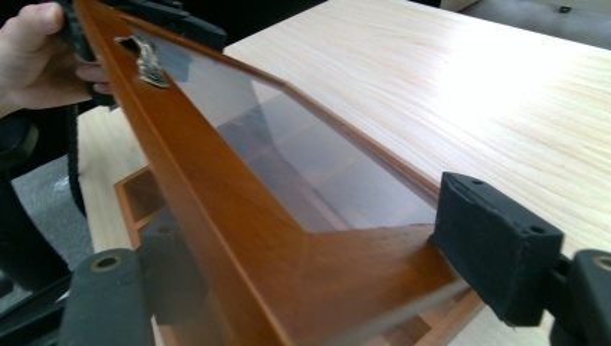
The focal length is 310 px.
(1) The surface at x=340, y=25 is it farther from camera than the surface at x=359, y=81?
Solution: yes
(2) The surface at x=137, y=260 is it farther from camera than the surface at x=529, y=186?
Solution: no
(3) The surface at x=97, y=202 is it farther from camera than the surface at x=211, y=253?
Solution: yes
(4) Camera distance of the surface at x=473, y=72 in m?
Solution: 0.391 m
